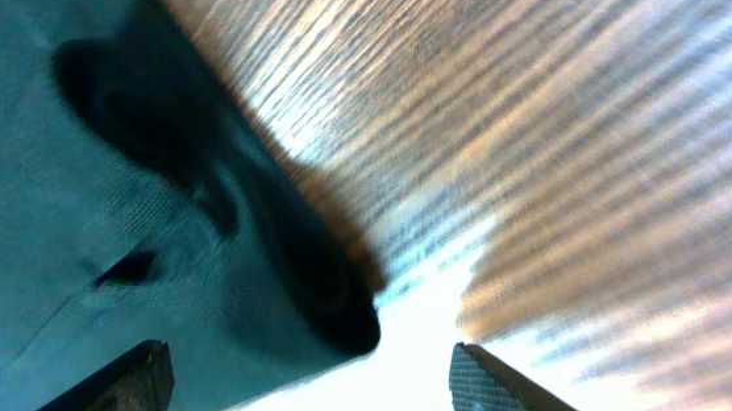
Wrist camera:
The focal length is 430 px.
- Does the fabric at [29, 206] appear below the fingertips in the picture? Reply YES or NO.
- NO.
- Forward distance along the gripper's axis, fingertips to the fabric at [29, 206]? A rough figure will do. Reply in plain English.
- Moving straight along its axis, the tool tip reaches the level of the fabric at [29, 206] after 0.04 meters.
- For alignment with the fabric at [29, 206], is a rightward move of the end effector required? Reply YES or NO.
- NO
